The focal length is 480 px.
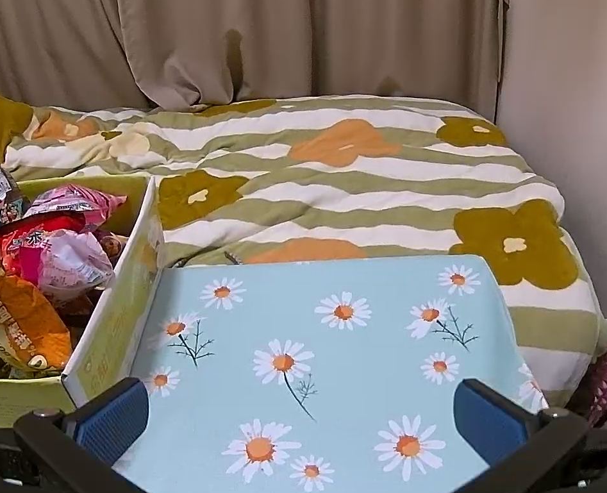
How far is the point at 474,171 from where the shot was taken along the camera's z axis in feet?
3.582

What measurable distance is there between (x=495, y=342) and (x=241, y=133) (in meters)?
0.980

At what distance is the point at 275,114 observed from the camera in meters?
1.298

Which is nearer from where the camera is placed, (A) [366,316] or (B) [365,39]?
(A) [366,316]

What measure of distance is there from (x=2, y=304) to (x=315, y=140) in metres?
1.005

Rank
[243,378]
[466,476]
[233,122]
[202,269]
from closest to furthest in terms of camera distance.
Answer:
[466,476] → [243,378] → [202,269] → [233,122]

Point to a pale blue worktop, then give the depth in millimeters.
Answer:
[354,349], 482 millimeters

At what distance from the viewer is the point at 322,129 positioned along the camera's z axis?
4.119 ft

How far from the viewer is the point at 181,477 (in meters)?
0.372

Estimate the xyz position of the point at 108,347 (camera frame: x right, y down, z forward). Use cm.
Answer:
(-17.2, 8.7, 39.0)

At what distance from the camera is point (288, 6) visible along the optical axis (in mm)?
1381

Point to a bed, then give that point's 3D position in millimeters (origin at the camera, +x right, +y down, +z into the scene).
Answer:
(354,163), at (122, -200, 1136)

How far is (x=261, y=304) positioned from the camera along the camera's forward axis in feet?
1.763

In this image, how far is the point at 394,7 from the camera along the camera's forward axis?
1.384m

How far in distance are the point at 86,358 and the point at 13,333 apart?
0.212ft

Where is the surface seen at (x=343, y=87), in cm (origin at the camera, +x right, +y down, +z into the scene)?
(14.0, -55.4, 159.7)

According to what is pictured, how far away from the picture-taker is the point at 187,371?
464mm

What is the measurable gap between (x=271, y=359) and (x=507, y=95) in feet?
4.452

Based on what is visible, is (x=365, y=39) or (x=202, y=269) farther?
(x=365, y=39)
